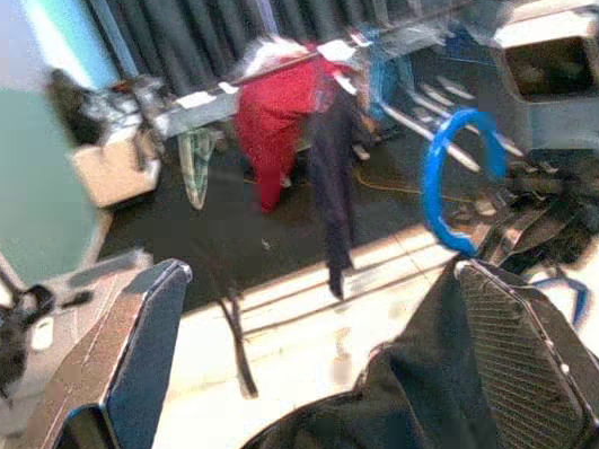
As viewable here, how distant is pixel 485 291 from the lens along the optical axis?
10.1 centimetres

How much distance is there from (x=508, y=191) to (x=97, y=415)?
24.6 centimetres

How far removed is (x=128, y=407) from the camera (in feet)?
0.235

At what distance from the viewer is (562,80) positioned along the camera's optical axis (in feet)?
0.732

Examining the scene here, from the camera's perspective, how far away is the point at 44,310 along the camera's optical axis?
3.256 feet

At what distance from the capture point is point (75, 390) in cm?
6.9

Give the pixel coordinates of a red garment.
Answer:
(276, 119)

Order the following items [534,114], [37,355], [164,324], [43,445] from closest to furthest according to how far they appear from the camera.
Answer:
1. [43,445]
2. [164,324]
3. [534,114]
4. [37,355]

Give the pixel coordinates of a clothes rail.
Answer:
(291,62)

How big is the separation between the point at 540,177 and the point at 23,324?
40.68 inches

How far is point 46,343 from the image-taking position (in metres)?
0.940

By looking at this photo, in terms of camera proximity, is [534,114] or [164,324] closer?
[164,324]

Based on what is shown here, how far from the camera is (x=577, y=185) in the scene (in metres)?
0.240

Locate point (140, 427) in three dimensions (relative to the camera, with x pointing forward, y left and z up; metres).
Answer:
(0.075, 0.026, -0.033)

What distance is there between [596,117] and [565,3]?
56 millimetres

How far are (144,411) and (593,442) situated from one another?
0.226 ft

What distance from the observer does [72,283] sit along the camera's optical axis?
106.0cm

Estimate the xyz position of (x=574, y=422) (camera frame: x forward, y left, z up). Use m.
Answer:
(0.069, -0.041, -0.029)

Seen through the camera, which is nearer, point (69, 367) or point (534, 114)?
point (69, 367)
